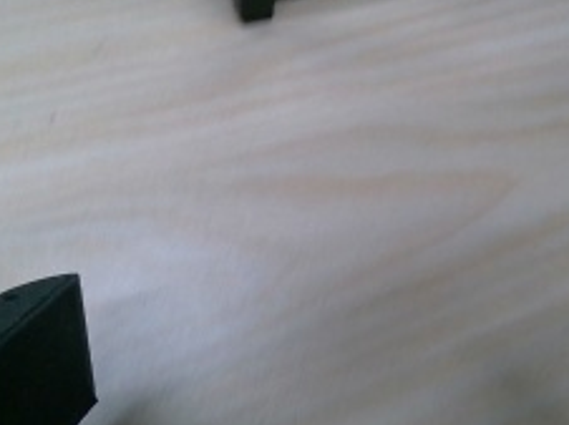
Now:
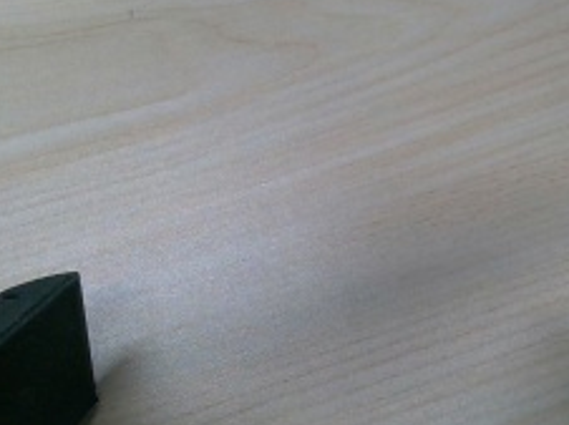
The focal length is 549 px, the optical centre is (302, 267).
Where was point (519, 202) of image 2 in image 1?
out of view
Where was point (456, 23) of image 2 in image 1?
[295, 273]
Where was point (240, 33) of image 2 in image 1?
hidden
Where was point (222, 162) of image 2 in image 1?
out of view
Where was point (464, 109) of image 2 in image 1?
[287, 399]
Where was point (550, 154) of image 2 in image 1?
out of view
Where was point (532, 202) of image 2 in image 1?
out of view
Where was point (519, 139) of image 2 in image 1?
out of view
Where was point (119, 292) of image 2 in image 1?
moved
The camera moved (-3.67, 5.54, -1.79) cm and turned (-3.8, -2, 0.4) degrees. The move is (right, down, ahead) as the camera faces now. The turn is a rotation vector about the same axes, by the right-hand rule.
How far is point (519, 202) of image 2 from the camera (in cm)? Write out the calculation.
Match in image 1: out of view, so can't triangulate
Estimated depth: about 11.6 cm
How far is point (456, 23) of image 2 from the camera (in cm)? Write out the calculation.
Match in image 1: (295, 273)
Lens distortion: small
With the camera's turn undone = (295, 273) rotated by (3.8, 2, -0.4) degrees = (314, 237)
Shift in y = 237 - 23 = 214 px
Pixels from centre = 237 - 267 = -30 px
Depth = (focal length * move down - pixels from centre * move ahead) / shift = (549 * 5.54 - (-30) * (-1.79)) / 214 = (3041.46 - 53.7) / 214 = 2987.76 / 214 = 14.0 cm
